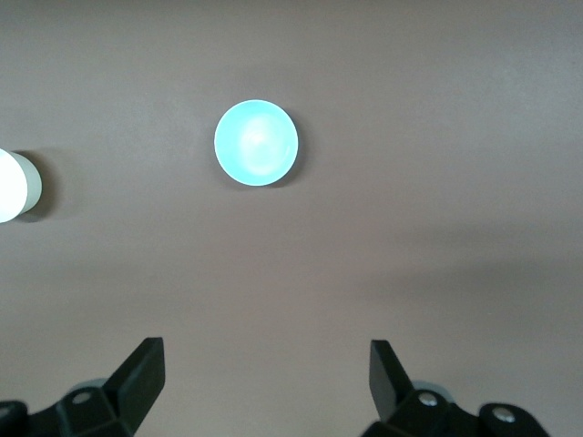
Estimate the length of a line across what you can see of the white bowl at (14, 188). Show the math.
True size ≈ 9.1 cm
Edge pixels: (21, 156), (21, 214)
Size in the image = 214 - 156 = 58 px
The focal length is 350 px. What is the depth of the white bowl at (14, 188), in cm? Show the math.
Depth = focal length * true size / size in the image = 350 * 9.1 / 58 = 54.9 cm
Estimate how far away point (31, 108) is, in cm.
56.5
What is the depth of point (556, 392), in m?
0.57
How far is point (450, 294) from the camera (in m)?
0.56
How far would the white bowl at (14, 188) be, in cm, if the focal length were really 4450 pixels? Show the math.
Depth = focal length * true size / size in the image = 4450 * 9.1 / 58 = 698.2 cm
